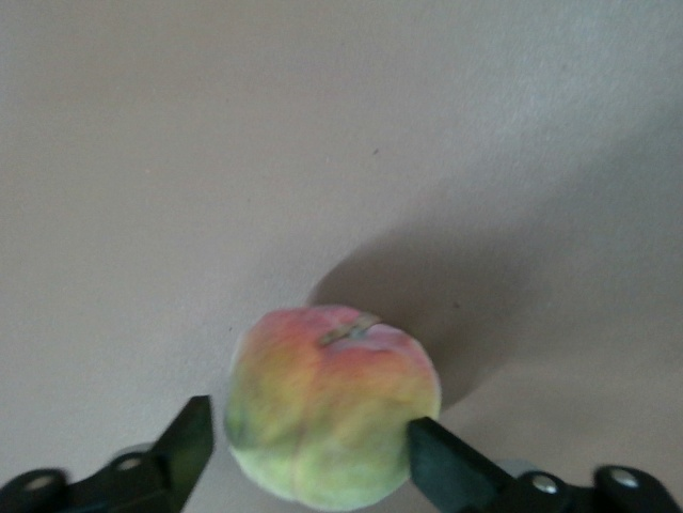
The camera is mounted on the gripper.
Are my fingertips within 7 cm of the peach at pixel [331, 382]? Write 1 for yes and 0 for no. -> 1
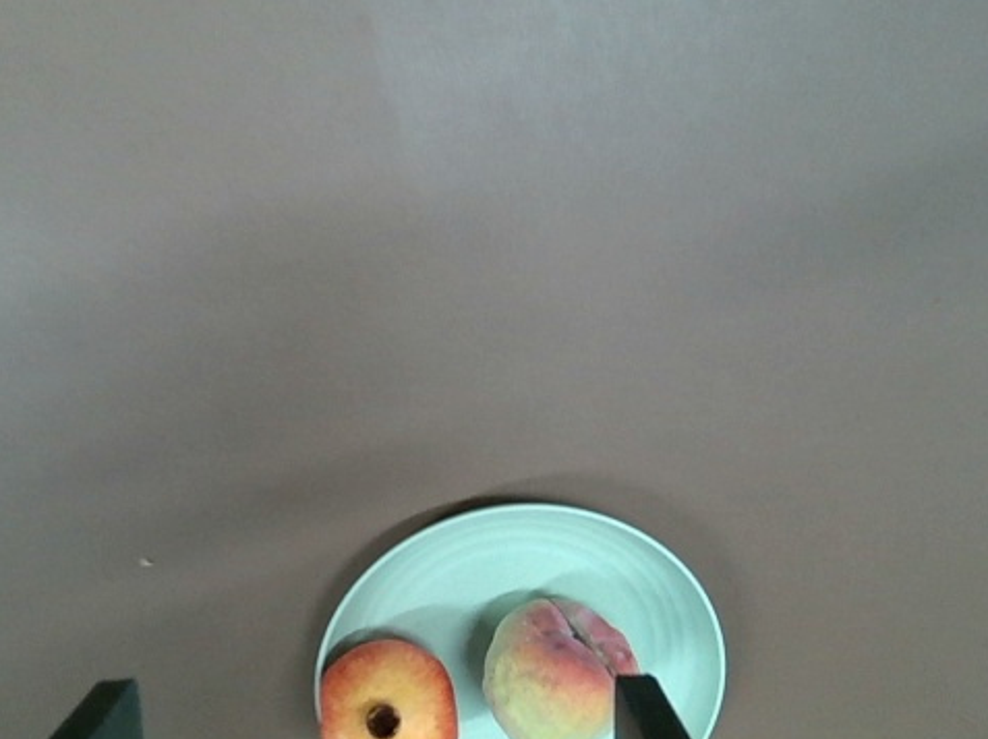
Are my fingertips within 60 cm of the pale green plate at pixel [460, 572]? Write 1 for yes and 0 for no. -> 1
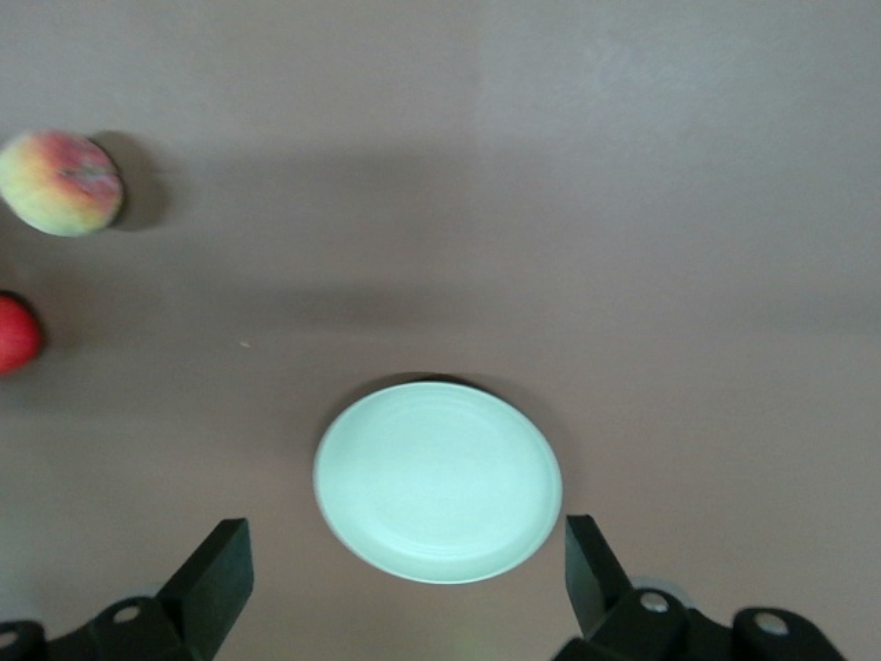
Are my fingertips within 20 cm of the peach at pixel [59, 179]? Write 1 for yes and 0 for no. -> 0
